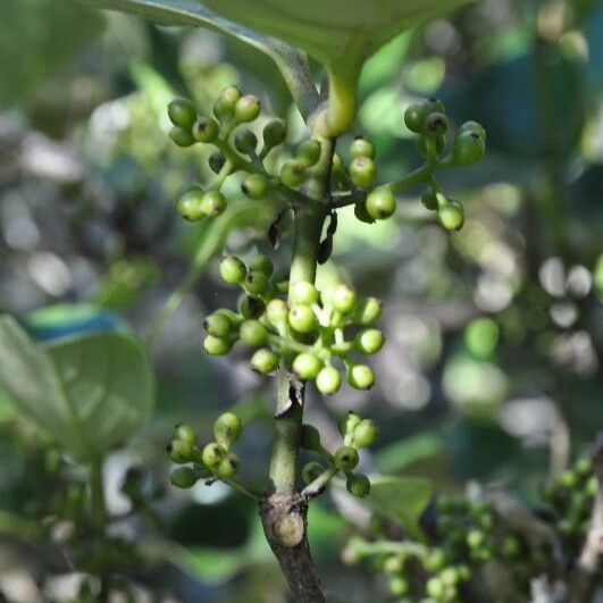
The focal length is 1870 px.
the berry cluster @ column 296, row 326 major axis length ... 2.7 cm
